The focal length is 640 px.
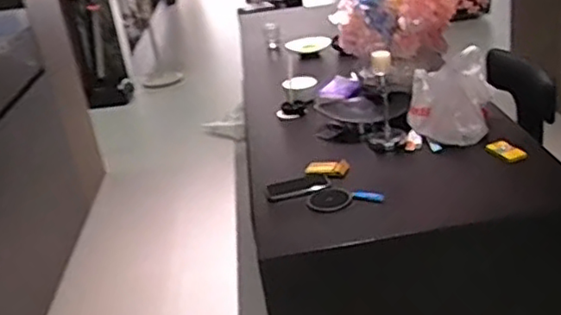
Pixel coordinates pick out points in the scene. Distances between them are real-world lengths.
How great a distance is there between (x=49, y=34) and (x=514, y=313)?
2.041 m

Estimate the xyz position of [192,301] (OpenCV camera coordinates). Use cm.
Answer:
(-30.4, 50.3, 228.1)

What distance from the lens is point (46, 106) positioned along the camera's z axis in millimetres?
2539

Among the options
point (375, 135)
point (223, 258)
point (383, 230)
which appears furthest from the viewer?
point (223, 258)

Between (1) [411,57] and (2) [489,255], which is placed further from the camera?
(1) [411,57]

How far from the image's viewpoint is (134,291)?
2403 millimetres

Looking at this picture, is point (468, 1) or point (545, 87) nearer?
point (468, 1)

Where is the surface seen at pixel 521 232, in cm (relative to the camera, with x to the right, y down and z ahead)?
(57.4, 17.9, 148.6)

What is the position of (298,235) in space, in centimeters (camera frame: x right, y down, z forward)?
(4.3, 17.8, 148.1)

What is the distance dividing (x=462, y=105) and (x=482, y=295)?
0.481m

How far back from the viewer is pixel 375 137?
1.691 meters

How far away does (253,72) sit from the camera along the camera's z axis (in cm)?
243.3

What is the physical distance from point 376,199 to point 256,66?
1.139 metres

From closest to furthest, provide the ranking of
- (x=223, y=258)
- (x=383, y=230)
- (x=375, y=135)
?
(x=383, y=230) < (x=375, y=135) < (x=223, y=258)

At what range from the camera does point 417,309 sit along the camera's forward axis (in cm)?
162.7

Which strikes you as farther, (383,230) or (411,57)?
(411,57)

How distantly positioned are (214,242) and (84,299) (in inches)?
20.30

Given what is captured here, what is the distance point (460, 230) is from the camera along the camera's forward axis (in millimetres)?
1543

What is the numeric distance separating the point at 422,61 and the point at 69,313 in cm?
149.9

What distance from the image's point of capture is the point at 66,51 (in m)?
2.822

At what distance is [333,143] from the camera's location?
5.777ft

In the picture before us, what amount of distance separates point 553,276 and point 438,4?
0.734m

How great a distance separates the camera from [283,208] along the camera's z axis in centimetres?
149.3
